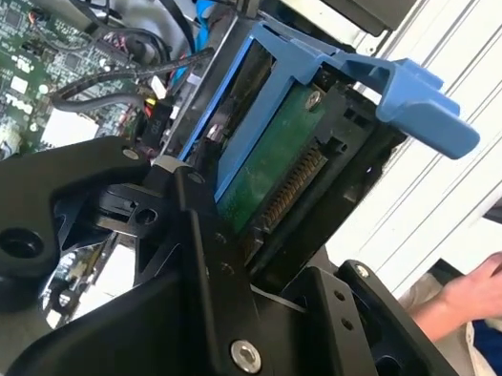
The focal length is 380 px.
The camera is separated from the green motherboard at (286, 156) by 10.7 centimeters.
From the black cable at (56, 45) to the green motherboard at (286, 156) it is 30.9 centimeters.
